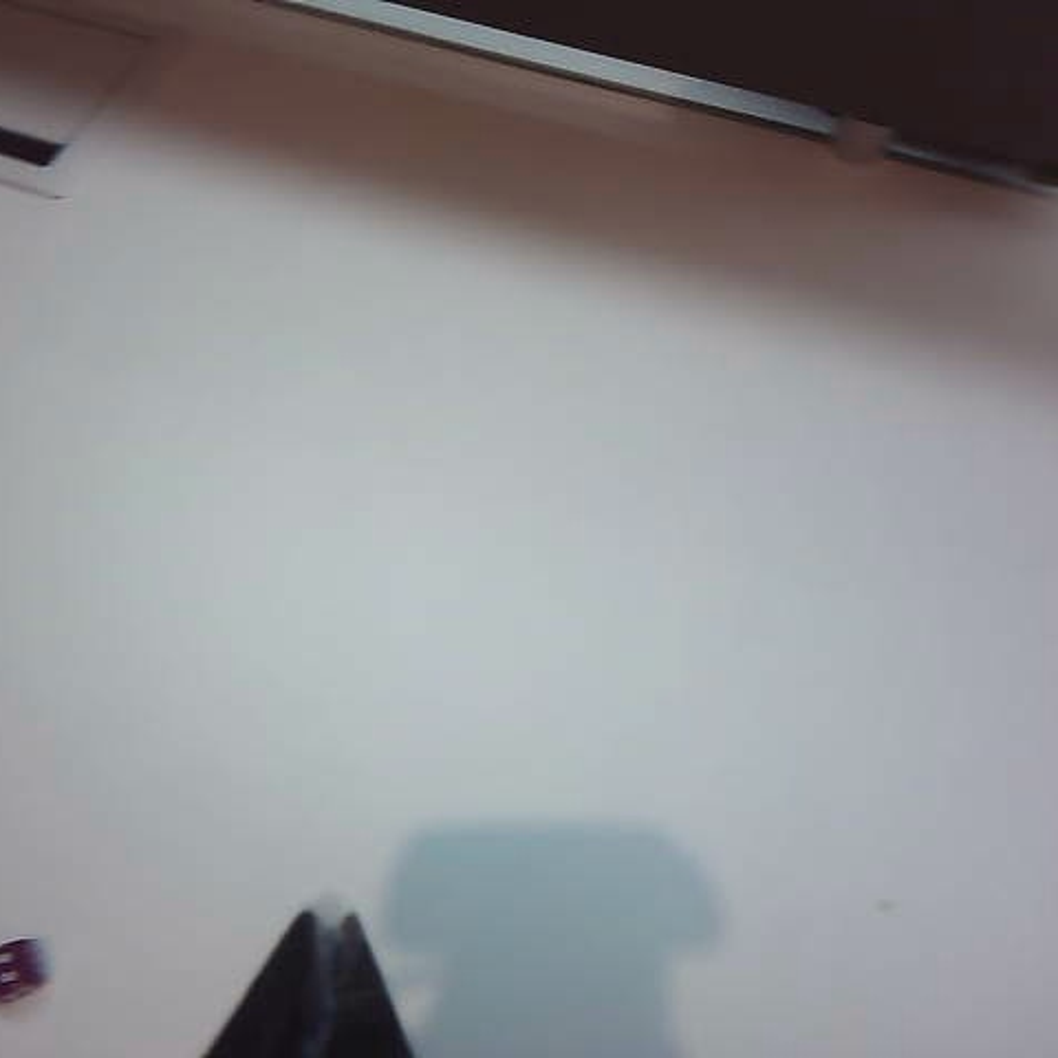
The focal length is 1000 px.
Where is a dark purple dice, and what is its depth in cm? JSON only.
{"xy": [14, 968], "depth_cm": 26.0}
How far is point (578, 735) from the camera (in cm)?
30.5
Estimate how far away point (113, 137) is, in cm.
43.5
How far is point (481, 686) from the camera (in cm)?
31.2
